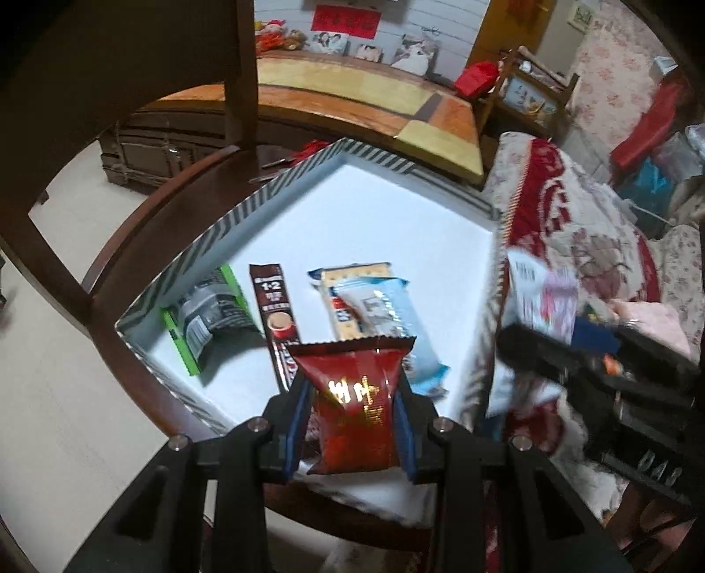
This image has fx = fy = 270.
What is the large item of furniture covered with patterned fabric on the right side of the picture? It looks like a bed or sofa with a patterned cover.
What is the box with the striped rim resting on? It is resting on the seat of a wooden chair.
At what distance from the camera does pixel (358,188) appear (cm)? Roughly 29.4 cm
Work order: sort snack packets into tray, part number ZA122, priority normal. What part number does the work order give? ZA122
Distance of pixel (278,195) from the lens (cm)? Roughly 23.7 cm
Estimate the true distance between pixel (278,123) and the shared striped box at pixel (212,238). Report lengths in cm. Roughly 38.6 cm
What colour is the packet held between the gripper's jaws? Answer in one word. Red
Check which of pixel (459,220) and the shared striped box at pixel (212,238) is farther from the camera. Pixel (459,220)
